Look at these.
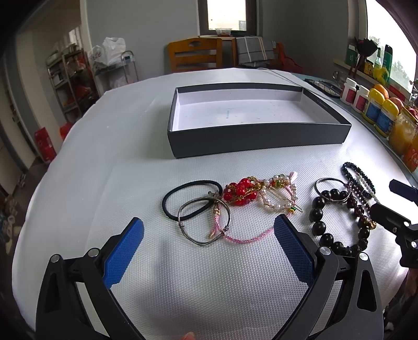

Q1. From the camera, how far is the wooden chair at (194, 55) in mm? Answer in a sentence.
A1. The distance between the camera and the wooden chair at (194, 55) comes out to 1001 mm.

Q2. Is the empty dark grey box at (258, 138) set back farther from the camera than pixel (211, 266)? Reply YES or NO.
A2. YES

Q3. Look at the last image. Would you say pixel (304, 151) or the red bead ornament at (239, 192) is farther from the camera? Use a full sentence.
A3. Of pixel (304, 151) and the red bead ornament at (239, 192), the camera is farther from pixel (304, 151).

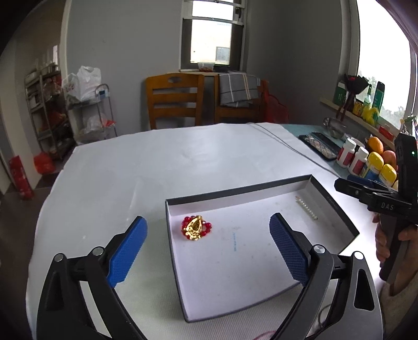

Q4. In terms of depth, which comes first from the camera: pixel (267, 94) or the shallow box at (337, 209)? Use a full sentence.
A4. From the camera's viewpoint, the closer of pixel (267, 94) and the shallow box at (337, 209) is the shallow box at (337, 209).

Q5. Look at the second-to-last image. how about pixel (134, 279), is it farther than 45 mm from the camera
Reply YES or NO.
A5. YES

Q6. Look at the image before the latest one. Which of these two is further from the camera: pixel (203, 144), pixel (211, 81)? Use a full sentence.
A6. Comparing how far pixel (203, 144) and pixel (211, 81) are from the camera, the farther is pixel (211, 81).

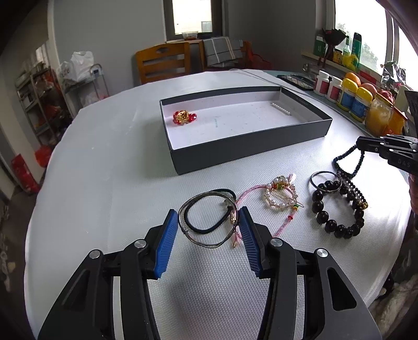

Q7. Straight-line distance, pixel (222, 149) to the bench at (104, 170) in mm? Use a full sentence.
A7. The estimated distance from the bench at (104, 170) to pixel (222, 149) is 185 mm.

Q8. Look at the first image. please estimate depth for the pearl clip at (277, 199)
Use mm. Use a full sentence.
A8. Seen from the camera, the pearl clip at (277, 199) lies at a depth of 153 mm.

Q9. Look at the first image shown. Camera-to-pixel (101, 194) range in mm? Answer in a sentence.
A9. The distance between the camera and pixel (101, 194) comes out to 169 mm.

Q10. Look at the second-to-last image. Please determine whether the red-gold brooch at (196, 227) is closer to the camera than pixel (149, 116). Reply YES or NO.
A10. YES

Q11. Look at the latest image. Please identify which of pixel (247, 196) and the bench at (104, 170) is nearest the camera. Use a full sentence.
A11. Between the bench at (104, 170) and pixel (247, 196), the nearer to the camera turns out to be pixel (247, 196).

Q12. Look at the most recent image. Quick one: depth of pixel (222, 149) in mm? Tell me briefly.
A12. Pixel (222, 149) appears at a camera distance of 193 mm.

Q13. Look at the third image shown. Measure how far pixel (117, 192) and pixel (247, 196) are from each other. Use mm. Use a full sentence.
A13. Measured in 3D, the distance from pixel (117, 192) to pixel (247, 196) is 163 mm.

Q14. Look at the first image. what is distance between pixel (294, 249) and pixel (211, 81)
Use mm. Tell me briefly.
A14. Going straight from pixel (294, 249) to pixel (211, 81) covers 476 mm.

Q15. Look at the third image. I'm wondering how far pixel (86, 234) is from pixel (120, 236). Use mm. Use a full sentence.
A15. Pixel (86, 234) lies at a distance from pixel (120, 236) of about 53 mm.

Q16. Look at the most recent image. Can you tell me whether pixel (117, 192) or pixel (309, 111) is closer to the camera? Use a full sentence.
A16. Comparing pixel (117, 192) with pixel (309, 111), the nearer to the camera is pixel (117, 192).

